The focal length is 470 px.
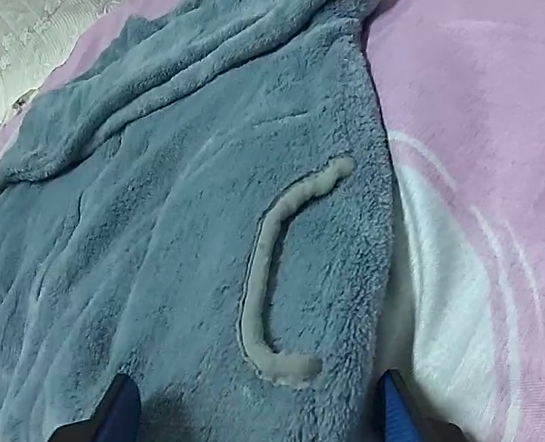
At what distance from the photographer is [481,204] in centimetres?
12.2

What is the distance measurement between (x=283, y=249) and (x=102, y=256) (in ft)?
0.333

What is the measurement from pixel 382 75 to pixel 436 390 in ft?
0.452

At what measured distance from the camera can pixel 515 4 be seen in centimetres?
17.2

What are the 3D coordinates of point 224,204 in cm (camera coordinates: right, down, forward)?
(-1.7, -0.6, 16.5)

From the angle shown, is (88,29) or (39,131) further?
(88,29)

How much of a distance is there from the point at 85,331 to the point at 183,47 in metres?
0.218

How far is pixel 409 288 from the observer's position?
119 mm

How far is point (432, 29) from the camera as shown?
194 millimetres

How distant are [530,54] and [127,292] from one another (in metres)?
0.178

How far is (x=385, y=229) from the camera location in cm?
13.1

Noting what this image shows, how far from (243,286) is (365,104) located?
8.4 centimetres

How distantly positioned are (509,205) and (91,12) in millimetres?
953

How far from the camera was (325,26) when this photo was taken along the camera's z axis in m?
0.215

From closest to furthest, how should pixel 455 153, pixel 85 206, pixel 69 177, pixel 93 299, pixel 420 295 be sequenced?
pixel 420 295
pixel 455 153
pixel 93 299
pixel 85 206
pixel 69 177

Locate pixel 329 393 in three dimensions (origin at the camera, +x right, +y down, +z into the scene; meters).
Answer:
(0.013, 0.039, 0.101)

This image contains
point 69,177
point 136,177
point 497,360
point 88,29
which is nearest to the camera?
point 497,360

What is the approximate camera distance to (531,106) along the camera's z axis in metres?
0.132

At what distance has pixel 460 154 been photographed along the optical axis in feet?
0.451

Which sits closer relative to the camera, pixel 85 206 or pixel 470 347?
pixel 470 347

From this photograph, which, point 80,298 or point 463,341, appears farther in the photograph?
point 80,298

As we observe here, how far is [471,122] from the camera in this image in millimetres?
143

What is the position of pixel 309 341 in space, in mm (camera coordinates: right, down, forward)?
(9, 29, 111)
